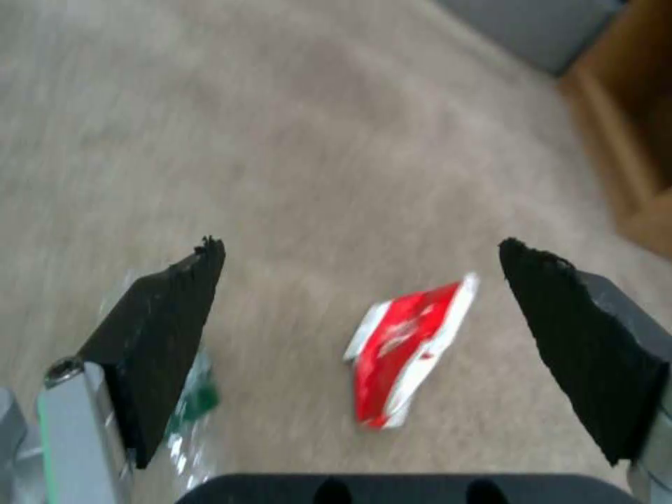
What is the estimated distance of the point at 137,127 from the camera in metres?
0.352

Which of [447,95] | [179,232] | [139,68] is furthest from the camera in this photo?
[447,95]

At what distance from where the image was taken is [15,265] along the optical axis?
262 millimetres

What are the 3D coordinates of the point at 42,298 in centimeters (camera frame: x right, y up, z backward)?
(-22.8, -2.6, -26.1)

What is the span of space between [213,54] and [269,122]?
0.101 metres

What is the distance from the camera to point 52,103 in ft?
1.060

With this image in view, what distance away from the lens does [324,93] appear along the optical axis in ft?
1.662

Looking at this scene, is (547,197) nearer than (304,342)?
No

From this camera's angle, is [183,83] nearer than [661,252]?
Yes

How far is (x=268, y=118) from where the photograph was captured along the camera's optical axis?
0.437 metres

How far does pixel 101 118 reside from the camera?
33.9 centimetres

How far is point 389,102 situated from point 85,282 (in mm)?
466

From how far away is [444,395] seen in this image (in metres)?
0.393

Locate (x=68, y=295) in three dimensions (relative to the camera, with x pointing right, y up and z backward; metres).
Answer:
(-0.214, -0.025, -0.270)

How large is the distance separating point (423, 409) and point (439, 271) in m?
0.152

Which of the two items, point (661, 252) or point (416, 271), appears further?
point (661, 252)

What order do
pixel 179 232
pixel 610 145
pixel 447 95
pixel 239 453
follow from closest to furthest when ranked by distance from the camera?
1. pixel 239 453
2. pixel 179 232
3. pixel 447 95
4. pixel 610 145

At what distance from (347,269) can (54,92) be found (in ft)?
1.062

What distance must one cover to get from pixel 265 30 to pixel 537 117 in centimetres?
68.0

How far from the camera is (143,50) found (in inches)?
15.51

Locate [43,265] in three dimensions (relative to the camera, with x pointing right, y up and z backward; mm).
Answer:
(-234, -7, -270)

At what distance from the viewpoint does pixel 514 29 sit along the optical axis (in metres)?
0.880

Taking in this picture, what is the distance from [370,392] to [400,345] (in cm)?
4.4
